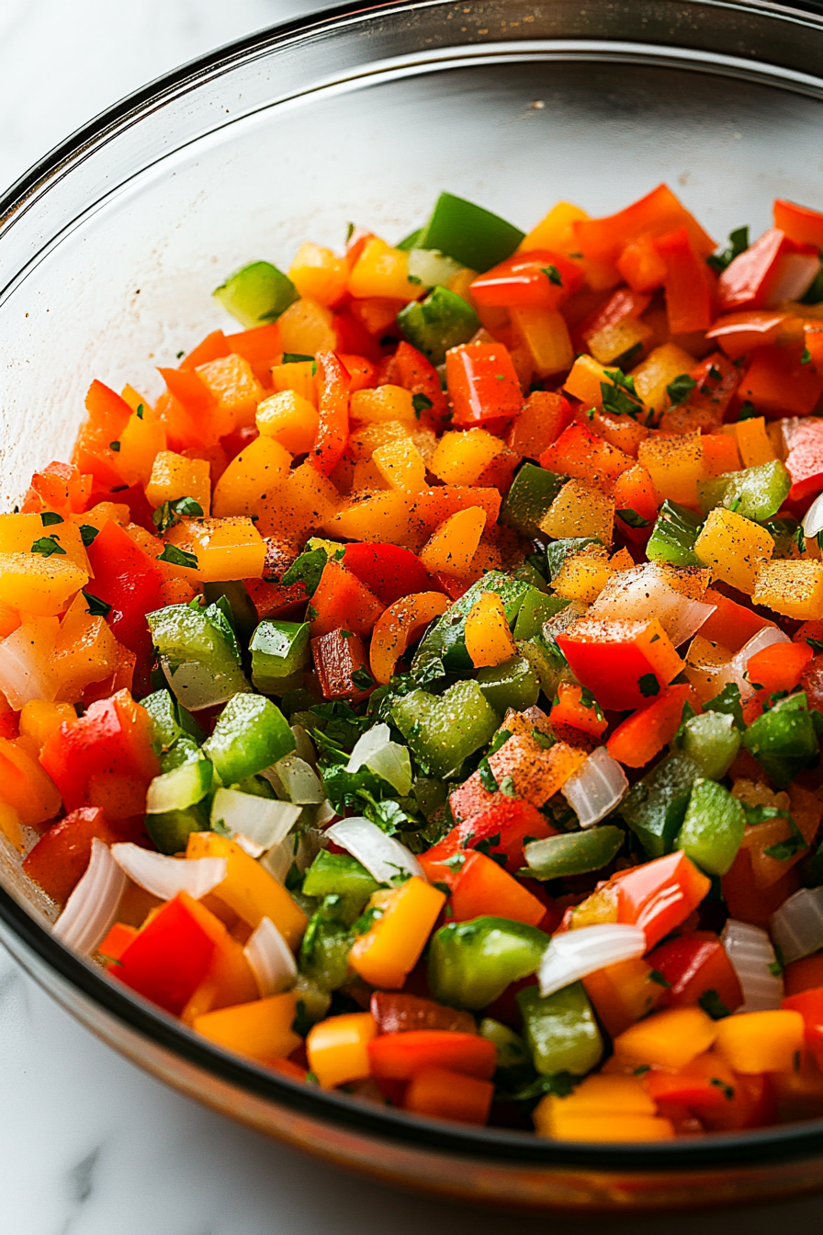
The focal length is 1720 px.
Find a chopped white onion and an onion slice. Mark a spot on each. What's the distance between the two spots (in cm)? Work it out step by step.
Chopped white onion: pixel (650, 602), depth ≈ 28.3 cm
Onion slice: pixel (169, 871), depth ≈ 26.0 cm
Offset in the image plane ≈ 8.6 cm
Depth offset = 28.3 − 26.0 = 2.3 cm
Straight-line distance = √(offset in the image plane² + depth offset²) = √(8.6² + 2.3²) = 8.9 cm
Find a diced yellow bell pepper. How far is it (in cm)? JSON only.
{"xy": [250, 887], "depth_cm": 25.7}
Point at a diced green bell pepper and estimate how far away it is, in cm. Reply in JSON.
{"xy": [481, 959], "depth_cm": 24.9}
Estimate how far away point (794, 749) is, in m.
0.267
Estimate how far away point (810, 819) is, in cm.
27.0
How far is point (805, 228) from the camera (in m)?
0.357
